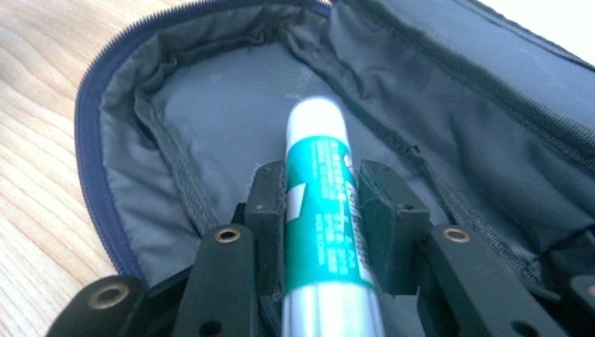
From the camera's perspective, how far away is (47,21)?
0.223 m

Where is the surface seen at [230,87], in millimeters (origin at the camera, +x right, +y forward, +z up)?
(-36, 165, 43)

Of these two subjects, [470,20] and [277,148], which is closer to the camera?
[277,148]

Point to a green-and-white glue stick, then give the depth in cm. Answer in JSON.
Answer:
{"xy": [319, 211], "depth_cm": 8.0}

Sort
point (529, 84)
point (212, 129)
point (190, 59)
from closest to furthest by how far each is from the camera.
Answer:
1. point (529, 84)
2. point (212, 129)
3. point (190, 59)

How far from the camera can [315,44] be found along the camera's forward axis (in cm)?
18.0

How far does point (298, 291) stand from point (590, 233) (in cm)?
9.8

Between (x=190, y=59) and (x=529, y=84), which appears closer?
(x=529, y=84)

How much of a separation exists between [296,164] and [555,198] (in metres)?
0.091

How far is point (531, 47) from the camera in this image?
165mm

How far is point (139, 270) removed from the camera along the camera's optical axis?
92 mm

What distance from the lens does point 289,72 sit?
171 mm

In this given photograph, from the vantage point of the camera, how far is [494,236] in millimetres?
119

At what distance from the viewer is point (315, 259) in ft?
0.242

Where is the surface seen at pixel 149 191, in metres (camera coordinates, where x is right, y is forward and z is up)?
(-0.061, 0.125, -0.010)

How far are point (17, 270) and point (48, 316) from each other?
27mm

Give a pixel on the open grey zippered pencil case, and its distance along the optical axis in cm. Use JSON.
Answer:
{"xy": [211, 106], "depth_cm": 15.8}

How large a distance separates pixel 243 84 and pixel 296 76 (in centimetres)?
3.0

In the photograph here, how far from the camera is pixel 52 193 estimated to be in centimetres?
14.6
